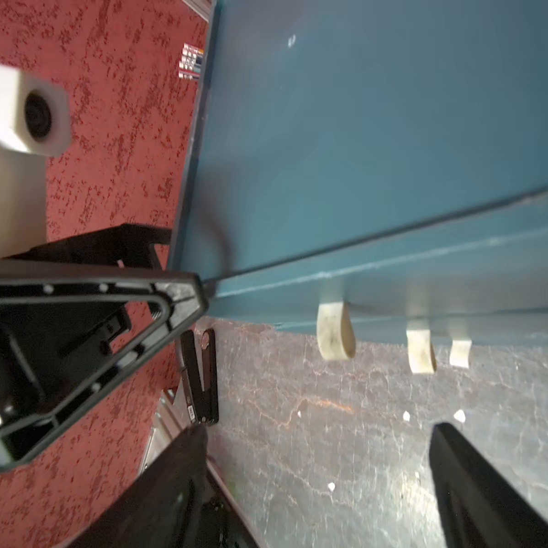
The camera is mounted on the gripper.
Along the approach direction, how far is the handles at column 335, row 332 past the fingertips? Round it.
0.02 m
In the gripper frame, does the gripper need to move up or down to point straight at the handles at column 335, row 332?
up
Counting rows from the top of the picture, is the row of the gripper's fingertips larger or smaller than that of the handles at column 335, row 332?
larger
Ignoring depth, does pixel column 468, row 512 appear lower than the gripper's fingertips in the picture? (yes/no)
yes
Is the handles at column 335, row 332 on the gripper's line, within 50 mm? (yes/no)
yes
